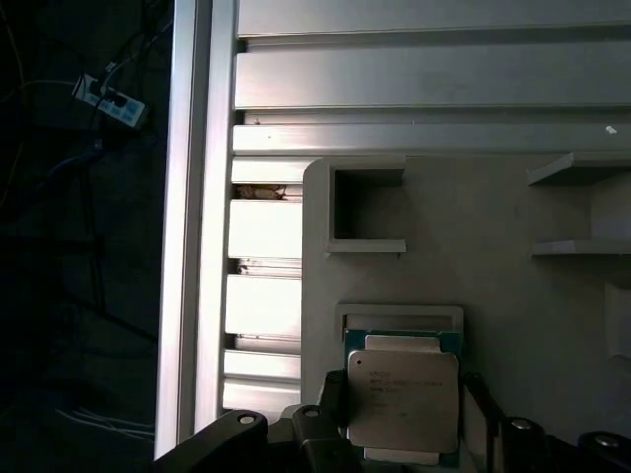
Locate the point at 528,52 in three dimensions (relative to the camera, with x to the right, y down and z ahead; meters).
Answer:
(0.104, -0.092, 0.186)

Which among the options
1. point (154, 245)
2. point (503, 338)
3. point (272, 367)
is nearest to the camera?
point (503, 338)

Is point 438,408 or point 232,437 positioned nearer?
point 232,437

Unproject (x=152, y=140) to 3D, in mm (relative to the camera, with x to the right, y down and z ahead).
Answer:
(-432, -277, 1039)

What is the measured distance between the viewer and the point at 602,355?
6.74 inches

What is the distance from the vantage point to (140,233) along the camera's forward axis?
1.039 m

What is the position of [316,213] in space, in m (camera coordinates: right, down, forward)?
(0.001, -0.015, 0.188)

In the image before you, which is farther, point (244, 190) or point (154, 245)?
point (154, 245)

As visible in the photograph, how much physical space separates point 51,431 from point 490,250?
131.5cm

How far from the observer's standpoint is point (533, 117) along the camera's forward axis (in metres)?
0.185

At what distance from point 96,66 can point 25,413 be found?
99.2 centimetres

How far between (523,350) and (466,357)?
0.082ft

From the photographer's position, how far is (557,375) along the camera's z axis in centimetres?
17.4

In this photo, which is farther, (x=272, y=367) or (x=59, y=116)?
(x=59, y=116)

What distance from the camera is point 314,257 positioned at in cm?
18.8

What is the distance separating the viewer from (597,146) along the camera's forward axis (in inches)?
7.09

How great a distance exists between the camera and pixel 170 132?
0.671 ft

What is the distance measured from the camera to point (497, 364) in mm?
177

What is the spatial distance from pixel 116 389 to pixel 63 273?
0.352 metres

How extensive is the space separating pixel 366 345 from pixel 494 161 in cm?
10.5

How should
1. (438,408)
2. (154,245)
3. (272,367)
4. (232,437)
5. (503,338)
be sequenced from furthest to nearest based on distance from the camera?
(154,245), (272,367), (503,338), (438,408), (232,437)

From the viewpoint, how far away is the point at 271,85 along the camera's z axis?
20.4cm

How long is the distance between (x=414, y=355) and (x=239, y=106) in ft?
0.488
